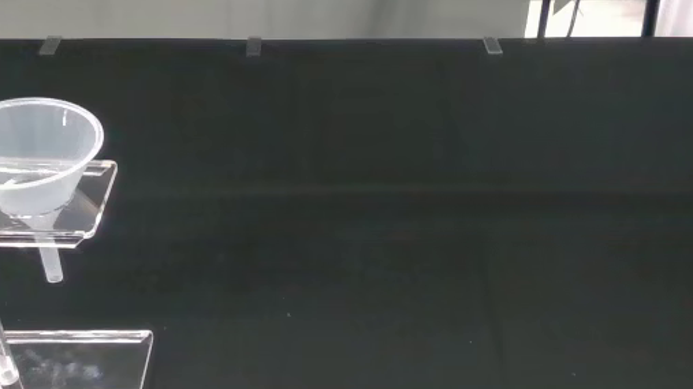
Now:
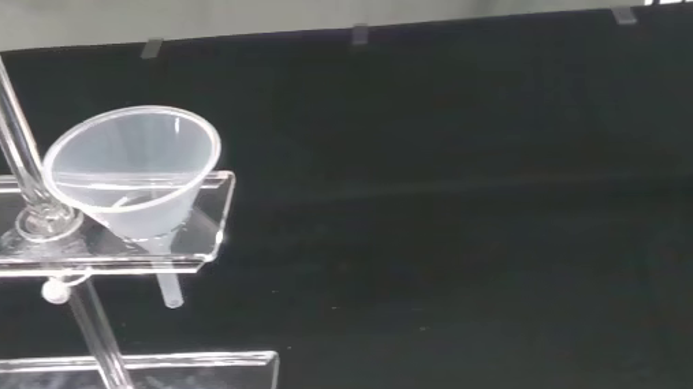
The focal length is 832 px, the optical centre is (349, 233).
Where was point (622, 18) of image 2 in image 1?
[491, 49]
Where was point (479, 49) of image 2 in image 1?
[362, 69]
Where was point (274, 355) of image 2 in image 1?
[149, 334]
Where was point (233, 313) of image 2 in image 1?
[114, 296]
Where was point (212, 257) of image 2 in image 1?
[91, 234]
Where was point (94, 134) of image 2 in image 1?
out of view
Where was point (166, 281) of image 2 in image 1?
[47, 256]
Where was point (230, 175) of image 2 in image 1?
[113, 164]
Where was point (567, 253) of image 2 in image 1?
[421, 254]
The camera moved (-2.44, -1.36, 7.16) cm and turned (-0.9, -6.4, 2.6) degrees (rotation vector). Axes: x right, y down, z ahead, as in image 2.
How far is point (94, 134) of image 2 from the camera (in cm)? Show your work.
Match in image 1: out of view, so can't triangulate
Estimated depth ~ 45.2 cm
